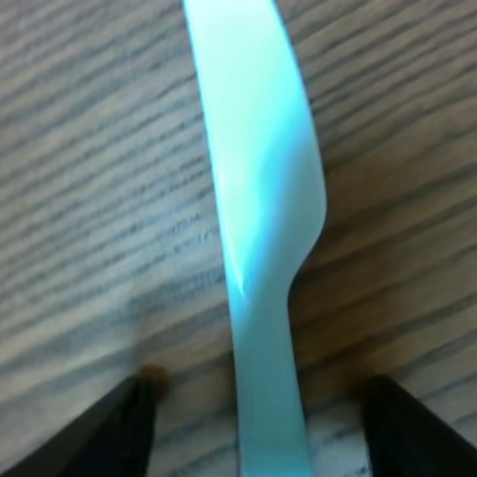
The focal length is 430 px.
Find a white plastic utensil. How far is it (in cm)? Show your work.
Position in the image: (261, 134)
Endpoints: (223, 240), (321, 229)
Size in the image = sqrt((321 - 223)^2 + (240 - 229)^2) = 99 px
Real size: about 2.1 cm
Distance = focal length * real size / size in the image = 430 * 2.1 / 99 = 9.1 cm
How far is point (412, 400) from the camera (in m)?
0.078
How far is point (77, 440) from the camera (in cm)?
6.4
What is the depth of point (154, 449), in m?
0.101
